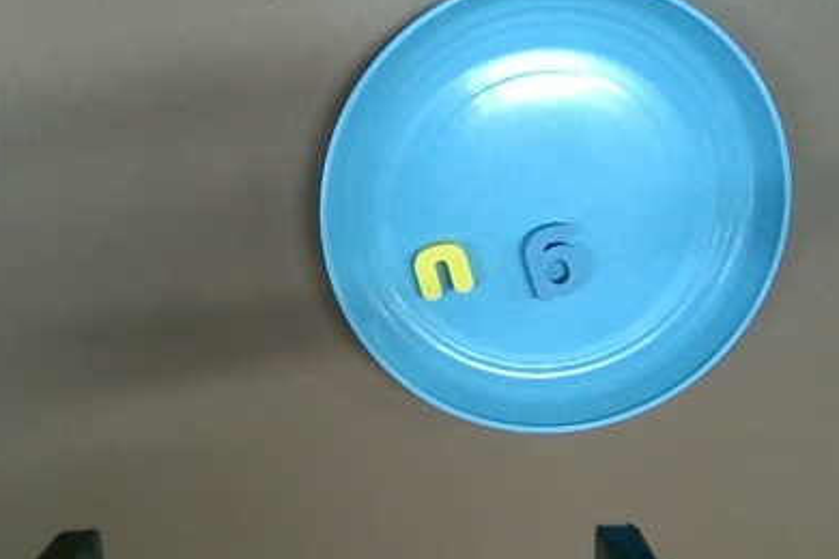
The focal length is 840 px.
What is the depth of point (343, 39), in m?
0.35
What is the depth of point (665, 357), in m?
0.37
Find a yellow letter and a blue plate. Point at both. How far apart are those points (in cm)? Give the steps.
Yellow letter: at (442, 254), depth: about 36.5 cm
Blue plate: at (558, 177), depth: about 36.4 cm
Gap in the image plane: about 6.1 cm
Depth gap = 36.5 - 36.4 = 0.1 cm
Total distance = sqrt(gap in the image plane^2 + depth gap^2) = sqrt(6.1^2 + 0.1^2) = 6.1 cm
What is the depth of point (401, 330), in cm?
37.0
